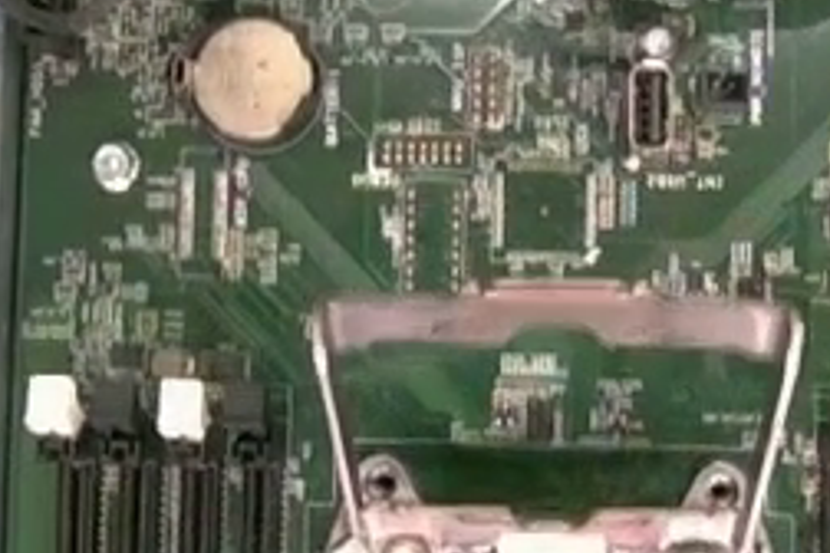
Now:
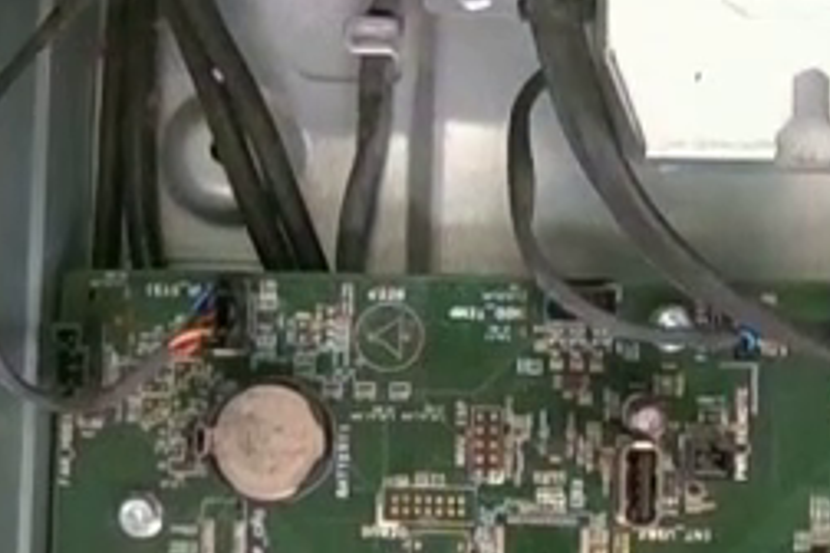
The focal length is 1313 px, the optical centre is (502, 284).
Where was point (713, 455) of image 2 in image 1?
[728, 83]
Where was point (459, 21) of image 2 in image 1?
out of view
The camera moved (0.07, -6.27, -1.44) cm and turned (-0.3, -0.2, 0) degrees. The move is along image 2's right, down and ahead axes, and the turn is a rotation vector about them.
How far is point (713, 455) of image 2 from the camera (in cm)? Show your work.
In image 1: (728, 83)
Lens distortion: small
With the camera's turn undone = (728, 83) rotated by (0.3, 0.2, 0) degrees = (733, 76)
Parallax in y = 76 − 455 = -379 px
Pixels from centre = 76 − 284 = -208 px
Depth = (focal length × move down − pixels from centre × move ahead) ÷ parallax = (1313 × (-6.27) − (-208) × (-1.44)) ÷ (-379) = (-8232.51 − 299.52) ÷ (-379) = -8532.03 ÷ (-379) = 22.5 cm
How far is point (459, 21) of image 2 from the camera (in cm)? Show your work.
In image 1: out of view, so can't triangulate
Depth by eye ≈ 25.3 cm
